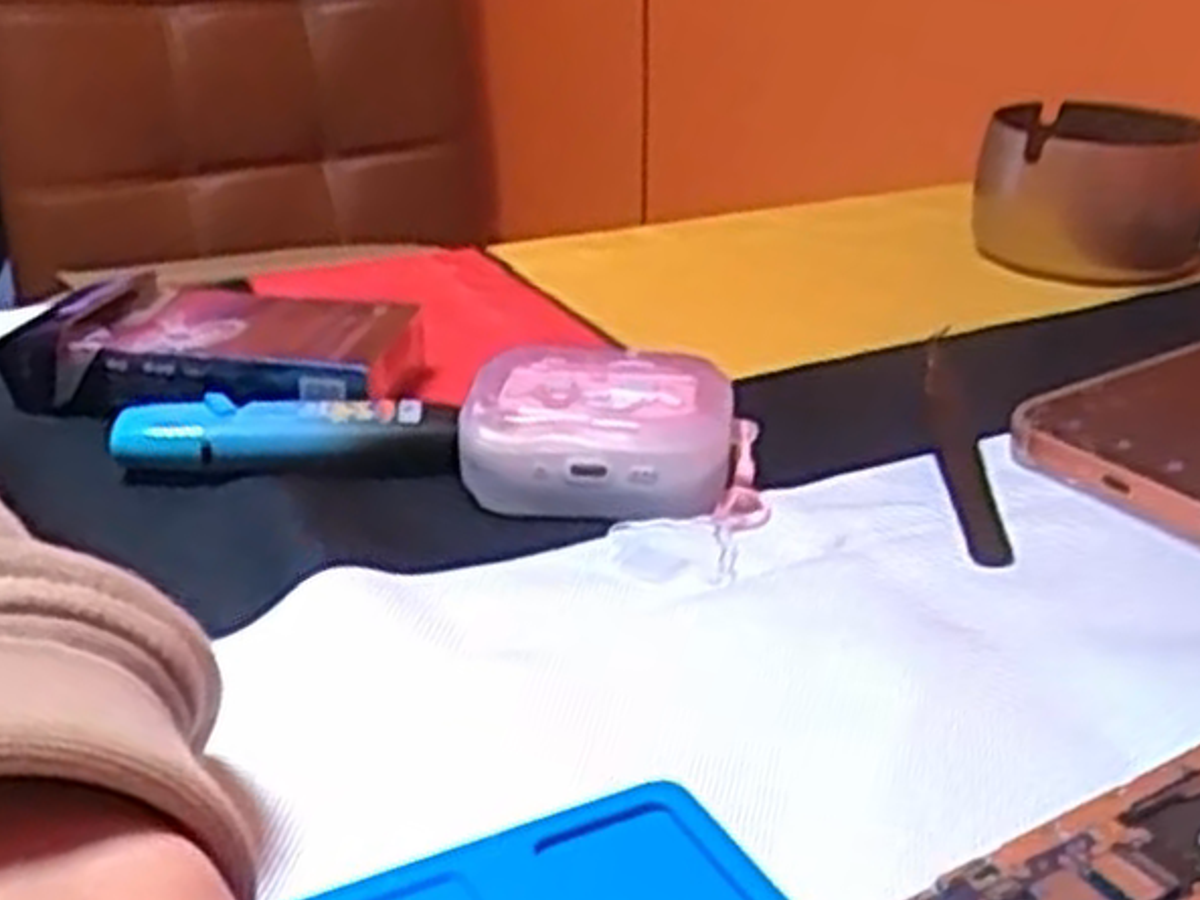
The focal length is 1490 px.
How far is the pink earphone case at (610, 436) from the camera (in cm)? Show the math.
Opposite edges: (458, 430), (755, 438)
Real size: about 7.4 cm
Size in pixels = sqrt((755 - 458)^2 + (438 - 430)^2) = 297 px
Depth = focal length * real size / size in pixels = 1490 * 7.4 / 297 = 37.1 cm
